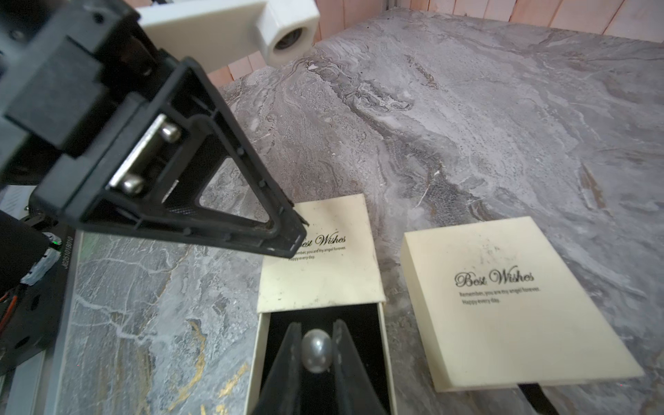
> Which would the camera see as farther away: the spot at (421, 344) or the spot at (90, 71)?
The spot at (421, 344).
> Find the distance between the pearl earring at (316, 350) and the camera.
87 mm.
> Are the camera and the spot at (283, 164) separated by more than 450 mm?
No.
